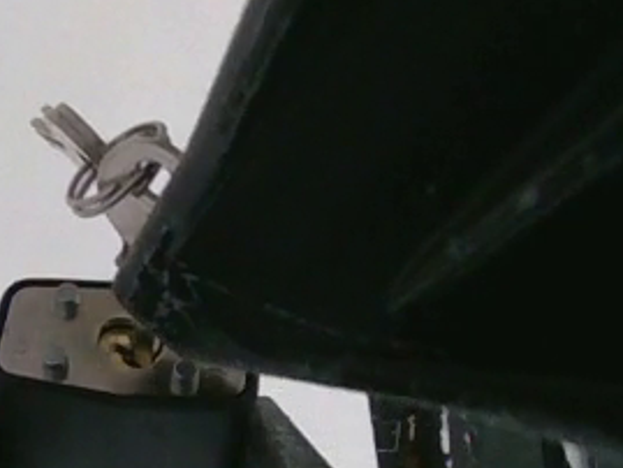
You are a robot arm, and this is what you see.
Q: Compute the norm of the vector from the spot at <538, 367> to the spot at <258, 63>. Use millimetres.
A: about 35 millimeters
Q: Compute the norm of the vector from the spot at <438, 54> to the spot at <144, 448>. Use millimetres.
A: about 69 millimeters
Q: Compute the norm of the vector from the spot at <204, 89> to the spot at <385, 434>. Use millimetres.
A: about 145 millimeters
